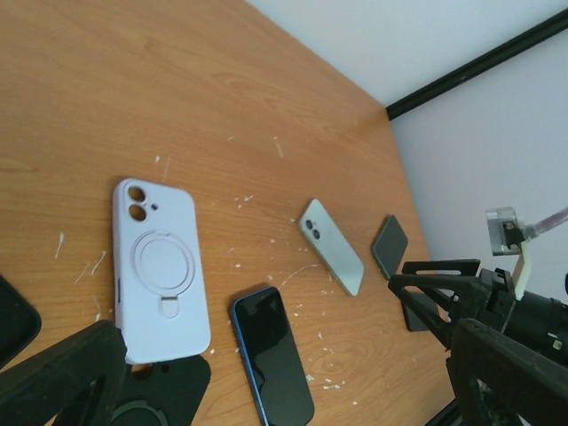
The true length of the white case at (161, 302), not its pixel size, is 0.149 meters.
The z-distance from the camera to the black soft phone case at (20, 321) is 0.217 meters.
